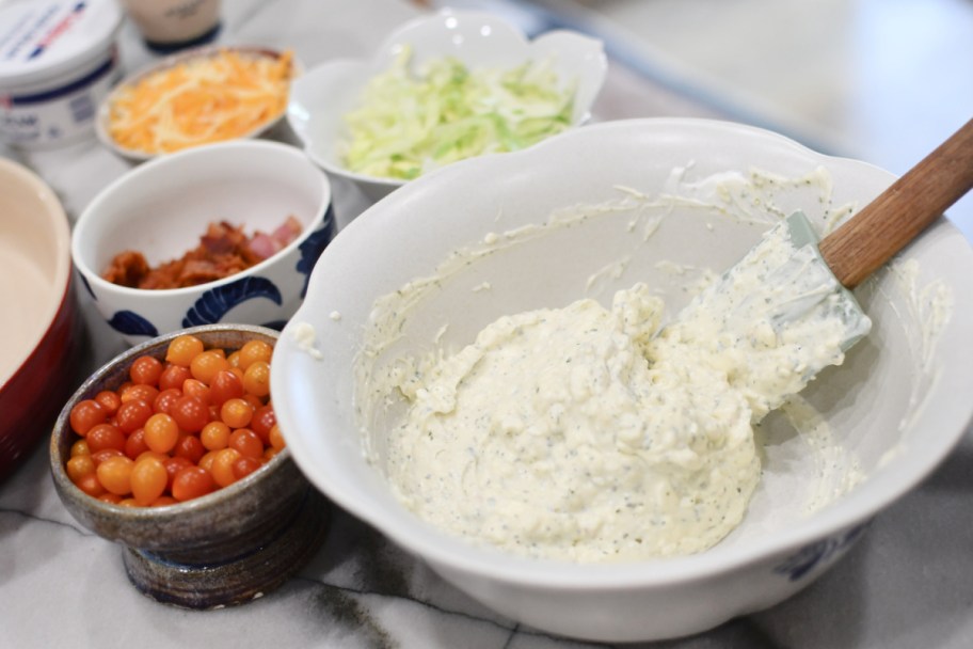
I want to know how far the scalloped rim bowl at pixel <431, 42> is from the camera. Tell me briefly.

About 86.4 centimetres.

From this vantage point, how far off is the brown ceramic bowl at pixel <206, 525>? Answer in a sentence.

The camera is 59.3 centimetres from the brown ceramic bowl at pixel <206, 525>.

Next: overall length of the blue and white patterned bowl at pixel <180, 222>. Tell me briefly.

Approximately 14.5 centimetres.

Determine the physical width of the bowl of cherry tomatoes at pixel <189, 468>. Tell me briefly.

The bowl of cherry tomatoes at pixel <189, 468>: about 12.5 centimetres.

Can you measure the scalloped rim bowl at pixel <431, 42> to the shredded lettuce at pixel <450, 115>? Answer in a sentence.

It's about 7.5 centimetres.

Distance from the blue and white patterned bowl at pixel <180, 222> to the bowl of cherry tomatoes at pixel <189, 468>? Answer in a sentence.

My estimate is 22.8 centimetres.

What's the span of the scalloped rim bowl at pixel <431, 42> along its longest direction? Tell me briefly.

About 19.2 centimetres, I think.

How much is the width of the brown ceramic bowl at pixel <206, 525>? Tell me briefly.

Around 12.5 centimetres, I'd say.

